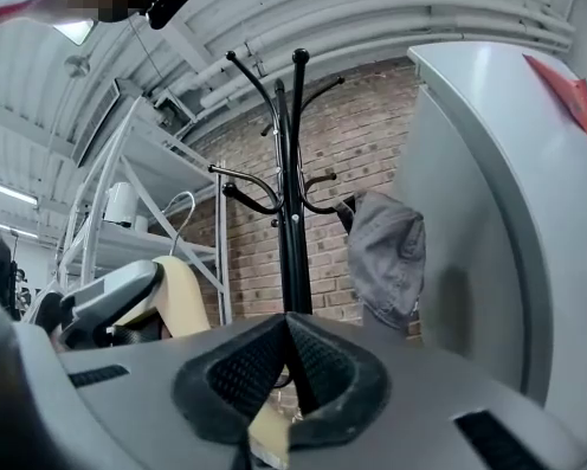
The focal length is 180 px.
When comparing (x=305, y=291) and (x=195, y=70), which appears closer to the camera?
(x=305, y=291)

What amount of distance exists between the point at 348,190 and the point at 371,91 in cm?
69.3

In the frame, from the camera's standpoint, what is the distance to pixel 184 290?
0.416ft

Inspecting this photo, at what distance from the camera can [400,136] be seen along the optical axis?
2.499 feet

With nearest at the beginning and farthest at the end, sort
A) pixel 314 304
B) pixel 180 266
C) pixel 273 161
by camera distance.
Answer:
pixel 180 266
pixel 314 304
pixel 273 161

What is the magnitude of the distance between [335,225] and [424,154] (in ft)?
1.691

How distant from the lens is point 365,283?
0.675 feet

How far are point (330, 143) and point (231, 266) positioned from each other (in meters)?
0.866

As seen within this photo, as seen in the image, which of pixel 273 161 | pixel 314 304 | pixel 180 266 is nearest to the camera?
pixel 180 266

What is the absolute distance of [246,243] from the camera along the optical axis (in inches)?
37.36

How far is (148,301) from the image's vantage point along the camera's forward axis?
0.406 ft

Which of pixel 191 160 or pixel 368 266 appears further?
pixel 191 160

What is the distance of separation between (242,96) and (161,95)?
0.636m

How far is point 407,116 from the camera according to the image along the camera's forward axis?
0.762m

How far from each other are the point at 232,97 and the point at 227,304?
4.372ft

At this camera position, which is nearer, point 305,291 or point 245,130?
point 305,291

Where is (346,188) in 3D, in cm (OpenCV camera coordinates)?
(24.9, -21.6, 81.3)

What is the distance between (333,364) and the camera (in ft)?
0.230

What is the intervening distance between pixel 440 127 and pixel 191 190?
1232 millimetres

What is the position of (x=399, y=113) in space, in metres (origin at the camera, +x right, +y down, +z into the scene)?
(0.585, -0.656, 0.782)

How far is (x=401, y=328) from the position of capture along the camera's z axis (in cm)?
20.5

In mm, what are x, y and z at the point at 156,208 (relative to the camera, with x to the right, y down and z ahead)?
(-512, -95, 565)

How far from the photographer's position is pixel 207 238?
3.469 ft
